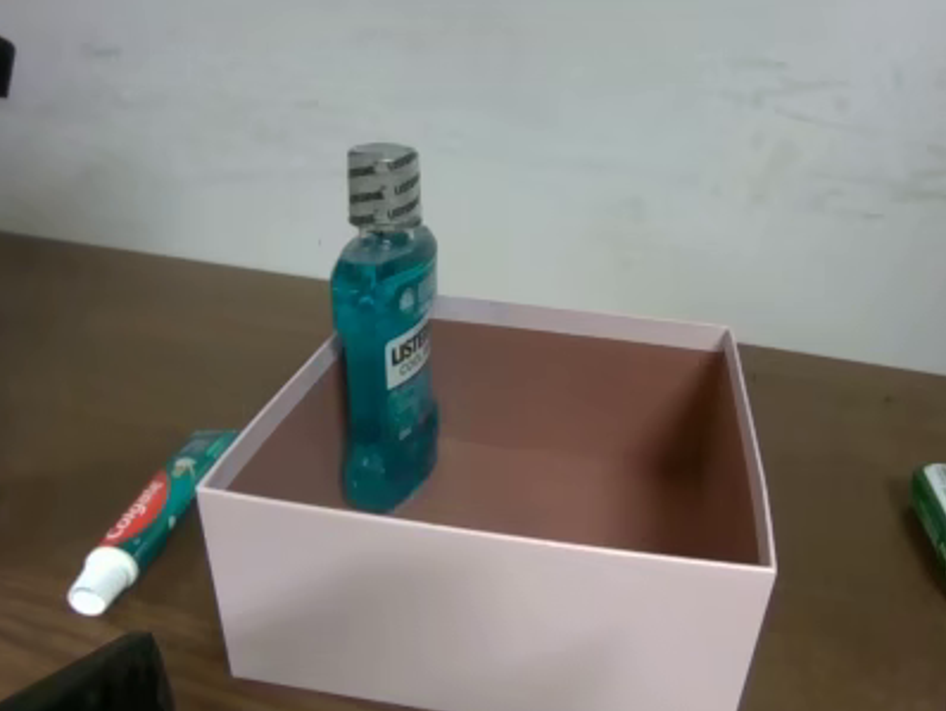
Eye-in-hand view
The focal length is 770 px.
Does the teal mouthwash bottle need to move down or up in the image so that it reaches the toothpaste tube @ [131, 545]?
down
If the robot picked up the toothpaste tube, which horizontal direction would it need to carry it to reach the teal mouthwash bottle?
right
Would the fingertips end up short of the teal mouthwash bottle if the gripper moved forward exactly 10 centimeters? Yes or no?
Yes.
